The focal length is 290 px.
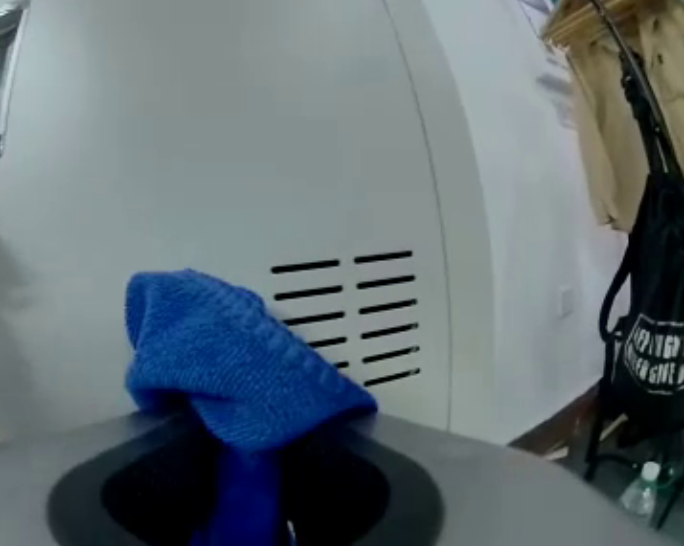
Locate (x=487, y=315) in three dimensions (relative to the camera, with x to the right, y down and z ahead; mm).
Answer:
(81, 23, 162)

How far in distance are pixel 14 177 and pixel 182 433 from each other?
5.13 inches

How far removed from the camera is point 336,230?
0.414 feet

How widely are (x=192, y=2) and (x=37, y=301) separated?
0.164 m

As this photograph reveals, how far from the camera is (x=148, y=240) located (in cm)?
9.6

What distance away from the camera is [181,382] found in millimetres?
77

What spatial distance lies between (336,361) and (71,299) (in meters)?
0.116

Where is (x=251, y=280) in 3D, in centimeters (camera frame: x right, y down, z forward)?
(-3.6, 0.3, 11.2)

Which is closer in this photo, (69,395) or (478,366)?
(69,395)

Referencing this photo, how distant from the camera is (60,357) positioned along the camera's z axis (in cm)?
7.9

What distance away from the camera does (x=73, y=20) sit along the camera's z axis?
0.073 meters

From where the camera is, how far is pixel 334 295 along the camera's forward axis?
12.6 cm

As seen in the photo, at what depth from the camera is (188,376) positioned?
7.7 centimetres

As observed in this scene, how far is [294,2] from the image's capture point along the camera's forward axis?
0.390 feet

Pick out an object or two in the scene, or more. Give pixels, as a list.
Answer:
- blue cloth (228, 366)

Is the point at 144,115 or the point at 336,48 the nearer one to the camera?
the point at 144,115

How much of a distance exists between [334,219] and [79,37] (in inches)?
6.16
